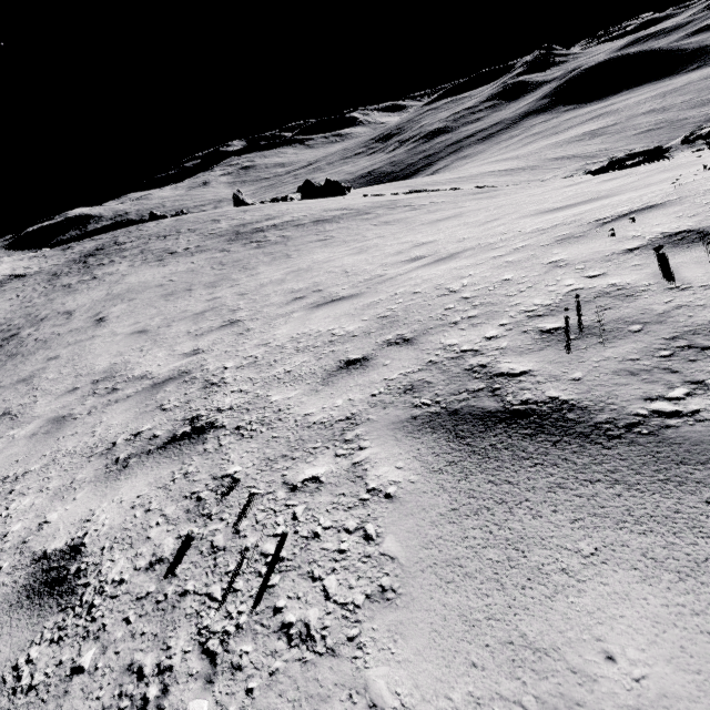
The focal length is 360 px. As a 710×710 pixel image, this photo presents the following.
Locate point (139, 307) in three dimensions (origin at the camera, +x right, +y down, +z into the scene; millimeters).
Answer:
(-7128, -1557, 11727)

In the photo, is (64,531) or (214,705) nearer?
(214,705)

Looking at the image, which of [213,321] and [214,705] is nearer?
[214,705]

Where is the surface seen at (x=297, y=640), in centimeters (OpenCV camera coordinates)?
(-17, 84, 104)

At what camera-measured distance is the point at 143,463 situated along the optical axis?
261cm

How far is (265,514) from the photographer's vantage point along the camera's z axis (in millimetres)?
1577

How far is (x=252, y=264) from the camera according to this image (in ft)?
42.9

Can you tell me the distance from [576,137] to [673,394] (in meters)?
88.9

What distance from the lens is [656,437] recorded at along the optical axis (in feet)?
3.74

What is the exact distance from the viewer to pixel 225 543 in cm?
152

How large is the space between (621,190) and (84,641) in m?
7.44

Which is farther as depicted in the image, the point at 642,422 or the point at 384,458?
the point at 384,458

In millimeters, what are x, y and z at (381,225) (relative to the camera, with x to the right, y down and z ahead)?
(980, -4858, 13344)

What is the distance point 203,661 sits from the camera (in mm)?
1102

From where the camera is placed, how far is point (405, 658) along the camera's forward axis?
2.94 ft

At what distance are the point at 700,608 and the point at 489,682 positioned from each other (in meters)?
0.48

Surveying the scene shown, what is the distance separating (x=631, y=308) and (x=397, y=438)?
1367 millimetres

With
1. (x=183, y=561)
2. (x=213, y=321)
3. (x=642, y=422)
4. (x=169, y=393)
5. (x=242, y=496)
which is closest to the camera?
(x=642, y=422)

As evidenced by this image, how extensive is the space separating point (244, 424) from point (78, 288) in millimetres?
24428

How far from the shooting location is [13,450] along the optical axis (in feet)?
14.0

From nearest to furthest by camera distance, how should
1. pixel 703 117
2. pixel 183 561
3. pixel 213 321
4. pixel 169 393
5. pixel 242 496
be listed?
pixel 183 561 → pixel 242 496 → pixel 169 393 → pixel 213 321 → pixel 703 117

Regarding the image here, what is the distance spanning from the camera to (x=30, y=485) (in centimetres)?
315

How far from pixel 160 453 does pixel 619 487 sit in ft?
9.06
